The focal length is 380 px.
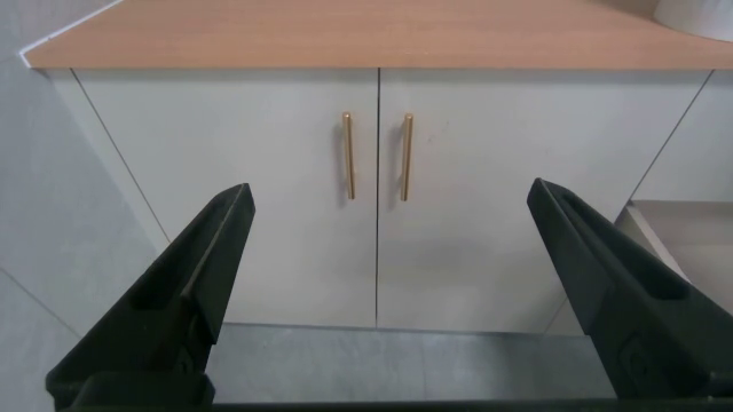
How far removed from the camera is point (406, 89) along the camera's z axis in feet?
1.45

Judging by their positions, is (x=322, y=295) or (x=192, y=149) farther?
(x=322, y=295)

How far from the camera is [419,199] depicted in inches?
22.62

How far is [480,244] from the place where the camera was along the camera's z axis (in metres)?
0.65

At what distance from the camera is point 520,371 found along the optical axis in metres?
0.89

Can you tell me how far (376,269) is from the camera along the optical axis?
71.0 cm

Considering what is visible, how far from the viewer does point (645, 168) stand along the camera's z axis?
516 millimetres

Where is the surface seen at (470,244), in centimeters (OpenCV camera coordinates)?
(17.7, 5.9, 64.7)

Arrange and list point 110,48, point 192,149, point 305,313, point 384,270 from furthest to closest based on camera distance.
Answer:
point 305,313 → point 384,270 → point 192,149 → point 110,48

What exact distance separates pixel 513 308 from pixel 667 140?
44.1 centimetres

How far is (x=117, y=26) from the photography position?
488mm

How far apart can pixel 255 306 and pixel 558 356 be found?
72.9 cm

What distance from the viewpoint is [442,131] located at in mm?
482

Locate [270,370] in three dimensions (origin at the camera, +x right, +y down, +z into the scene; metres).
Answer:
(-0.230, 0.382, 0.891)

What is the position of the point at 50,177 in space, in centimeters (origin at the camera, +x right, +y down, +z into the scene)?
(-39.5, -4.0, 46.4)

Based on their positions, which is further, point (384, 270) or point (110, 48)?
point (384, 270)

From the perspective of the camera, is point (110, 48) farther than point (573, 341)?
No

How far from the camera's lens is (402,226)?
2.027 feet

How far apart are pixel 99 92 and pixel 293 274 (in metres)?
0.43

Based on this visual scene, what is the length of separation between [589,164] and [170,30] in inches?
22.90

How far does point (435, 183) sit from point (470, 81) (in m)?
0.16

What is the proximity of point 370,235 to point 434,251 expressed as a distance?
12.0 centimetres

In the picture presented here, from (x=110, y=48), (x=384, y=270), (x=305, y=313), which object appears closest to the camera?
(x=110, y=48)
